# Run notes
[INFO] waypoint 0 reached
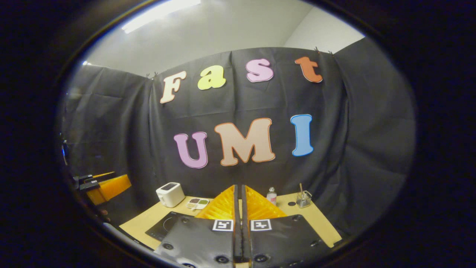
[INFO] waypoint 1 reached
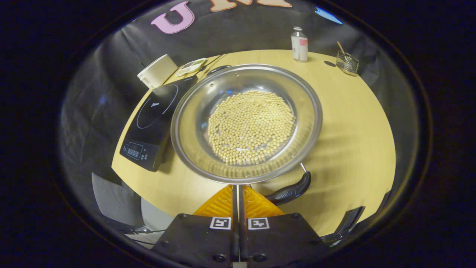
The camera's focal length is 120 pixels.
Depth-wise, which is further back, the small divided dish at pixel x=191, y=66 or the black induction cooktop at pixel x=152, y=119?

That's the small divided dish.

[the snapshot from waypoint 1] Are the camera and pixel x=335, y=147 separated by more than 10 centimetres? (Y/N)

Y.

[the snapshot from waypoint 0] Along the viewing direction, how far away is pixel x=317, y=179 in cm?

It's 71.4 centimetres away.

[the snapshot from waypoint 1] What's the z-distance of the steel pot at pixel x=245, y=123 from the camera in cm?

Roughly 24.2 centimetres.

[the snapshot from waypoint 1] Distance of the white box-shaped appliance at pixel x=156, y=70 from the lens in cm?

Approximately 43.2 centimetres.

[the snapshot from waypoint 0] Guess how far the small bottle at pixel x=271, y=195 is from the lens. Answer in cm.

The small bottle at pixel x=271, y=195 sits about 61.4 centimetres away.

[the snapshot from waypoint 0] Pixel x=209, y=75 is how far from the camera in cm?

Looks like 81.6 centimetres.

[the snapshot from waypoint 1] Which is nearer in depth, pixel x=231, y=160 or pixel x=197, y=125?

Pixel x=231, y=160, by the look of it.

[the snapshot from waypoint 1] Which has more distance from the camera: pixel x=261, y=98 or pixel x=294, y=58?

I'd go with pixel x=294, y=58.

